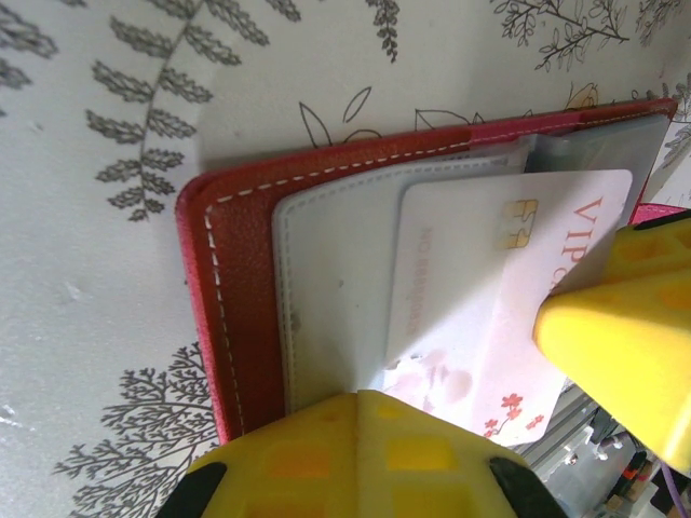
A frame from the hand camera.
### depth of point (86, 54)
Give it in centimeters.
4.4 centimeters

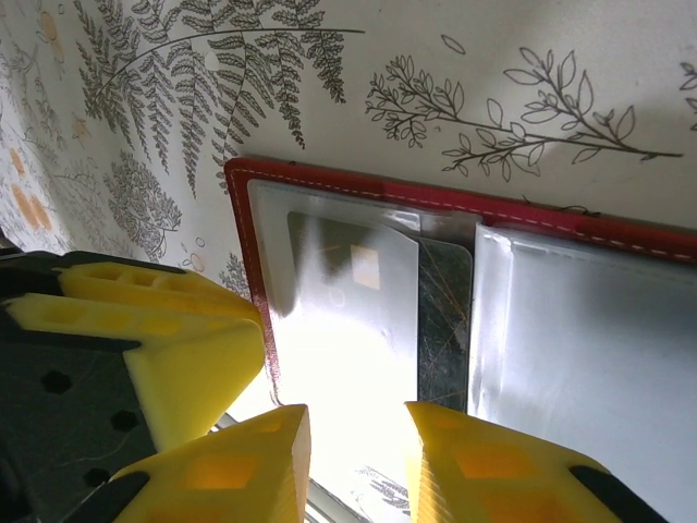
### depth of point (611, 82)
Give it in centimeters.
6.7 centimeters

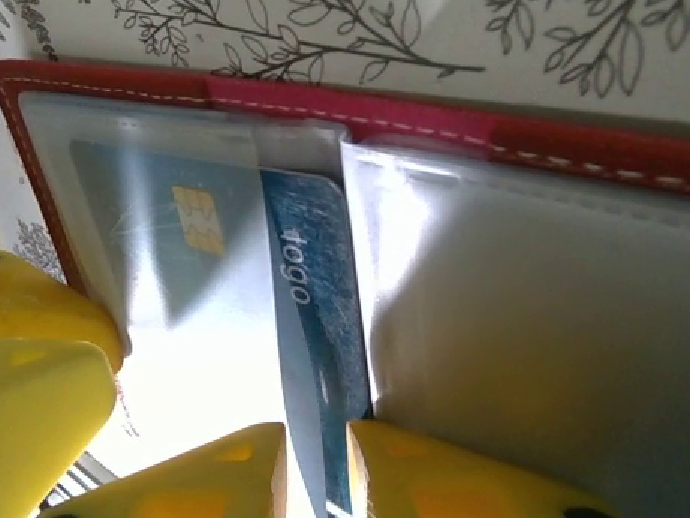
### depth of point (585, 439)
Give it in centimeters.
7.3 centimeters

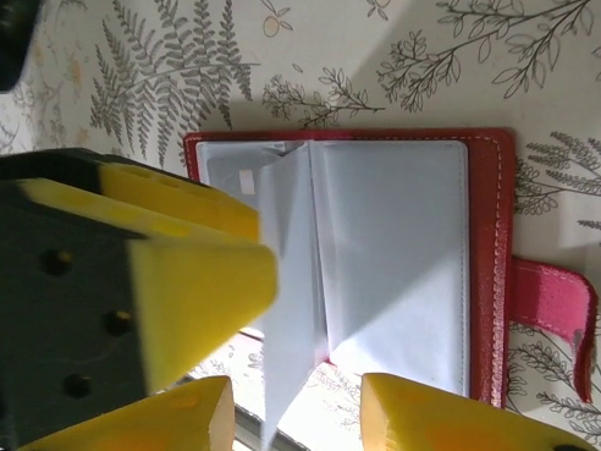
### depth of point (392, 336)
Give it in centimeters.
18.6 centimeters

